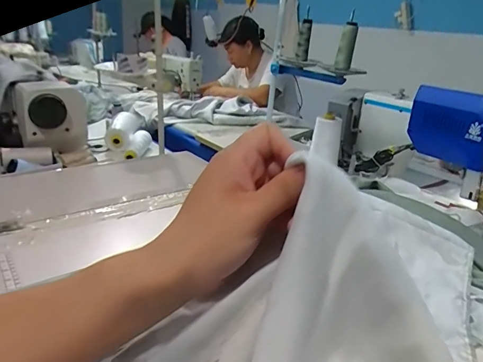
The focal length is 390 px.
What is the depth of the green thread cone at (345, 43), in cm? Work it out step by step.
Opposite edges: (353, 21), (340, 71)
Actual size ≈ 12.2 cm
Size in pixels = √((353 − 340)² + (71 − 21)²) = 52 px
Distance from the camera = focal length × actual size ÷ size in pixels = 390 × 12.2 ÷ 52 = 91.5 cm
